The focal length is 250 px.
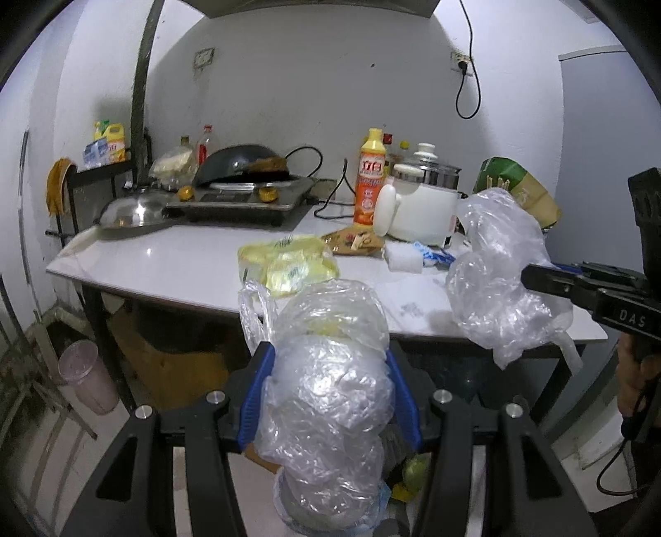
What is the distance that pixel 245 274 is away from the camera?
32.1 cm

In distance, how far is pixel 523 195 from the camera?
47.7 centimetres

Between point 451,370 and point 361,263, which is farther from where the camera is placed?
point 451,370

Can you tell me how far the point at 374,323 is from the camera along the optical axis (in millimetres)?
118

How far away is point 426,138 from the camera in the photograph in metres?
0.738

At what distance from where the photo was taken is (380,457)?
0.298 feet

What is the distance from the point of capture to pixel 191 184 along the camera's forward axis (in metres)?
0.648

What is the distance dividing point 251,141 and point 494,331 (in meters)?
0.964

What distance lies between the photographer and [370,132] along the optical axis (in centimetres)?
46.1

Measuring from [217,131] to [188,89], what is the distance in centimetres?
27.7

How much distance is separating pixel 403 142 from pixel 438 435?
2.816 ft

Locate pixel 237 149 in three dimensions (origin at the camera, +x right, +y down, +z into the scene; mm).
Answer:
(-252, -376, 617)

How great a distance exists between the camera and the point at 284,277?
12.95 inches

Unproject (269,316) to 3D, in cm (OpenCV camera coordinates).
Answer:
(-3.2, 1.9, 14.0)

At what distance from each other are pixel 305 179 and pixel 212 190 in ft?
0.909

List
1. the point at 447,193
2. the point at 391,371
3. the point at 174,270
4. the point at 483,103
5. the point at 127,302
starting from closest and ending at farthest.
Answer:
the point at 391,371 < the point at 174,270 < the point at 447,193 < the point at 127,302 < the point at 483,103

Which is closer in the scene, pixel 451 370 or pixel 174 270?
pixel 174 270
